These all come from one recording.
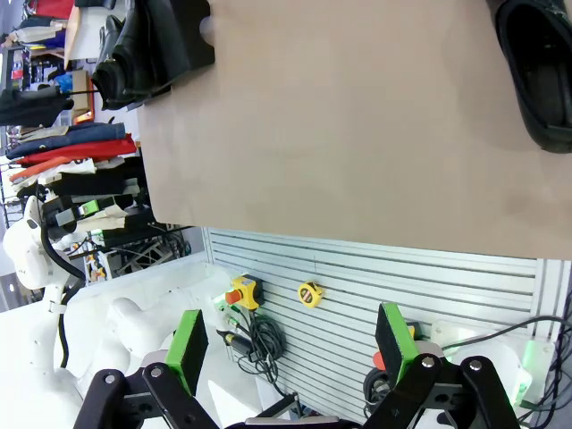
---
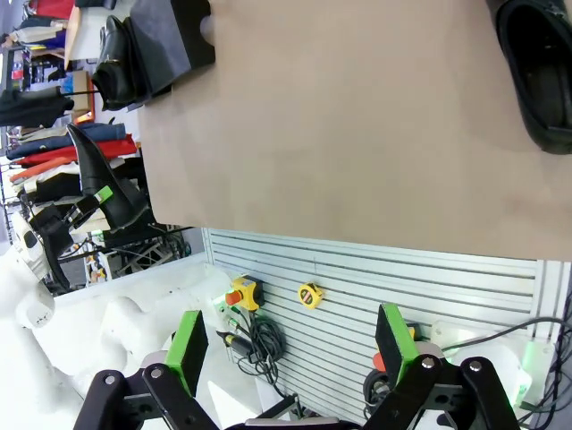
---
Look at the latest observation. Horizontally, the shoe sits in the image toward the left.
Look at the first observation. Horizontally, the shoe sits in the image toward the left.
